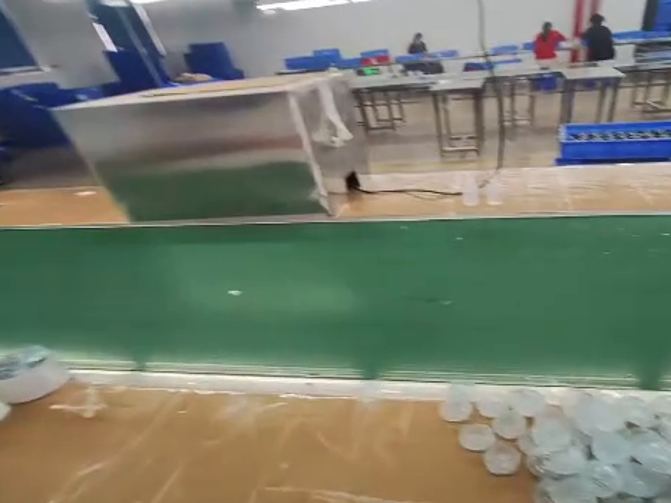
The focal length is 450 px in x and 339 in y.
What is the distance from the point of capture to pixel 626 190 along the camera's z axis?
994 millimetres

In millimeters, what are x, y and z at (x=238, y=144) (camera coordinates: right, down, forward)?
(-209, -334, 1145)

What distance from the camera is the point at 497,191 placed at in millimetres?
1049

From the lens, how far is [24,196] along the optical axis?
6.247ft

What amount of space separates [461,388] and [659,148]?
2093mm

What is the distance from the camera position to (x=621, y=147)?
1.86m

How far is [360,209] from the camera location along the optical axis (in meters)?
1.20

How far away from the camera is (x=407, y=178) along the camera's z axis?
1277 millimetres

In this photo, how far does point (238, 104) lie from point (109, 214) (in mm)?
814

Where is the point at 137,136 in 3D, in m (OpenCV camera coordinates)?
(-0.450, -0.365, 1.219)

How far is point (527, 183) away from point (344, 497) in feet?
3.21

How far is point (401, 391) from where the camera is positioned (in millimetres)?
551

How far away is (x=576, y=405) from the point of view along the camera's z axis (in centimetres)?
44.9

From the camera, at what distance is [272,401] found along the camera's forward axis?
1.942ft

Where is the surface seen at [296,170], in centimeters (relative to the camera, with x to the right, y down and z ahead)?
(-7.7, -25.6, 113.3)

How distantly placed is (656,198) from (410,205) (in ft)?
1.98
